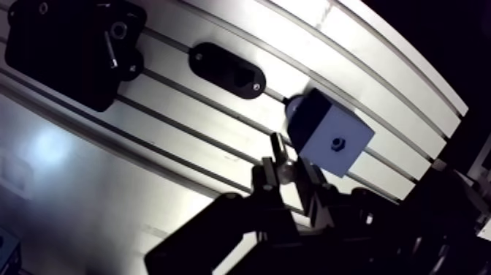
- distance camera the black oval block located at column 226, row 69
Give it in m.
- 0.337 meters
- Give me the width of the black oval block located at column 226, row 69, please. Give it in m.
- 0.045 meters
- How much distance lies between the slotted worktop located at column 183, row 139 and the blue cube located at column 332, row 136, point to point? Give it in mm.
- 202 millimeters
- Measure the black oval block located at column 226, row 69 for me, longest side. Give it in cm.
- 10.5 centimeters
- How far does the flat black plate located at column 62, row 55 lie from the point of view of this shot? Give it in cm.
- 31.6 centimeters
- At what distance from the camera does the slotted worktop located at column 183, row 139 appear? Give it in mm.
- 390 millimeters
